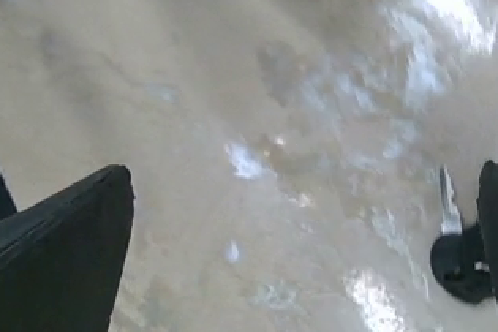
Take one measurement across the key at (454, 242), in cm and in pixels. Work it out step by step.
Physical size ≈ 5.8 cm
Opposite edges: (438, 174), (468, 303)
Size in the image = √((468 - 438)² + (303 - 174)²) = 132 px
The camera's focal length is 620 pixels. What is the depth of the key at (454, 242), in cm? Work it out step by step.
Distance from the camera = focal length × physical size / size in the image = 620 × 5.8 / 132 = 27.2 cm
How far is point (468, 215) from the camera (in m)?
0.280
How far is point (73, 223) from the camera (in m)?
0.113
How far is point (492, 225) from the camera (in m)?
0.137
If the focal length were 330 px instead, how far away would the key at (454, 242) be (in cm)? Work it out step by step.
Distance from the camera = focal length × physical size / size in the image = 330 × 5.8 / 132 = 14.5 cm
